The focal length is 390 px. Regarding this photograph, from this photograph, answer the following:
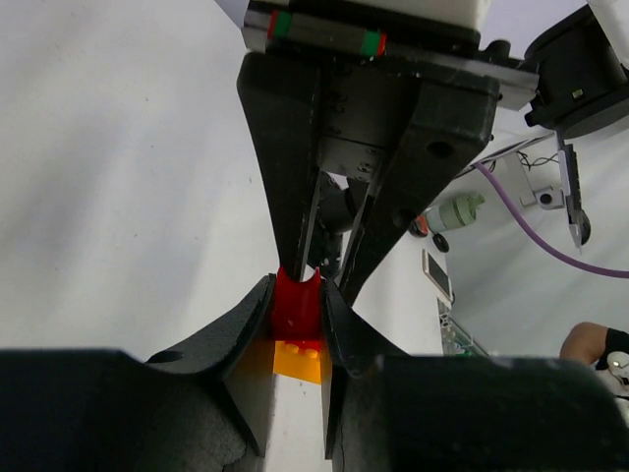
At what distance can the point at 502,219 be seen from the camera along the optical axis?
1157 millimetres

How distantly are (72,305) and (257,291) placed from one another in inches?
9.32

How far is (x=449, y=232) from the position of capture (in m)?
1.20

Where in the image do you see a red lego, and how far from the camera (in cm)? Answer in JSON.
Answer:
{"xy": [297, 303], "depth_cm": 11.3}

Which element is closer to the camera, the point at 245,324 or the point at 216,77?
the point at 245,324

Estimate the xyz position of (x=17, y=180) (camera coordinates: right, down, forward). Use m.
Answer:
(-0.225, -0.044, 0.288)

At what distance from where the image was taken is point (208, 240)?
422 mm

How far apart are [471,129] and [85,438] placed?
93 mm

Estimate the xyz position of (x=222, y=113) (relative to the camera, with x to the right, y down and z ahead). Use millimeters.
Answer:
(-122, -168, 516)

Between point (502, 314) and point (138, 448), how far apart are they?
5.614ft

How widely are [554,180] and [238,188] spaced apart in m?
0.73

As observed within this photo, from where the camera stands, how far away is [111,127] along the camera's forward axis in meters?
0.37

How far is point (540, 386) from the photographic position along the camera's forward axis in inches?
1.31

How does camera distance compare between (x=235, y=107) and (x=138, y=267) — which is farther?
(x=235, y=107)

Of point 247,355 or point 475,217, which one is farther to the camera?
point 475,217

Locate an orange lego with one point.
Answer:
[299,359]

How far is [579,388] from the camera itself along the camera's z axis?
0.03 meters

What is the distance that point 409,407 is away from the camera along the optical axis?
3.1 centimetres

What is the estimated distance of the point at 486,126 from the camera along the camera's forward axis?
91 millimetres
